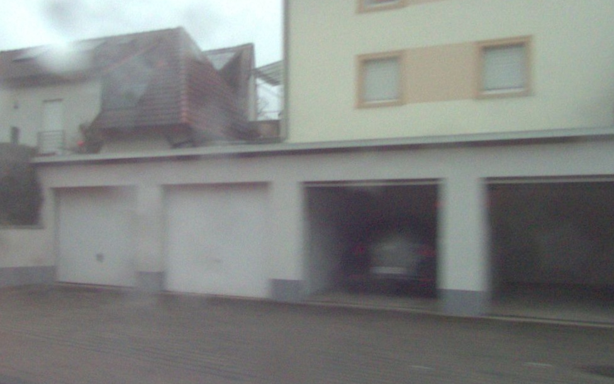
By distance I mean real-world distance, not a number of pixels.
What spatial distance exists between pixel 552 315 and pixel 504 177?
2300 millimetres

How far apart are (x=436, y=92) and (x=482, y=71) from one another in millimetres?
1297

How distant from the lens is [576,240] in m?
15.4

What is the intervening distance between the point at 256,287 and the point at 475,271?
3.73 metres

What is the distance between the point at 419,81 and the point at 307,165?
927 centimetres

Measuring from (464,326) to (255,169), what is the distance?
14.1 ft

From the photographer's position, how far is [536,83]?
61.1 ft

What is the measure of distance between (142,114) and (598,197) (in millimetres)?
13408

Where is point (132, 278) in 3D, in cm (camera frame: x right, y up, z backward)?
(-360, -174, -1257)

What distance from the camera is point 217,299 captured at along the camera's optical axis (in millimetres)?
11752

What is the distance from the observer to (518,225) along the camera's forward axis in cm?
1564

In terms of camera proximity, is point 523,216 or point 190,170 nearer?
point 190,170

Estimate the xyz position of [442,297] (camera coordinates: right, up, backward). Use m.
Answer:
(2.29, -1.79, -11.59)

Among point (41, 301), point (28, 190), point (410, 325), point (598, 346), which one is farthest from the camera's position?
point (28, 190)

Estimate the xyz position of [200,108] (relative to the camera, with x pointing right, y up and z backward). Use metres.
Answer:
(-3.86, 2.95, -22.55)

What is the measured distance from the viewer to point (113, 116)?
70.2 feet

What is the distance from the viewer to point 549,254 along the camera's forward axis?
15.5 metres

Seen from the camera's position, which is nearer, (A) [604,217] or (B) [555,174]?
(B) [555,174]

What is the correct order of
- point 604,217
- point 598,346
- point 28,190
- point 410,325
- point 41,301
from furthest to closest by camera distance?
point 604,217 → point 28,190 → point 41,301 → point 410,325 → point 598,346

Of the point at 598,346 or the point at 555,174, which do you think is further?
the point at 555,174

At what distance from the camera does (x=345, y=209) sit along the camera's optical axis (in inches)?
557

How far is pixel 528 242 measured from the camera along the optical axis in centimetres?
1562

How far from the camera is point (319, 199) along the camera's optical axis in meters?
12.6
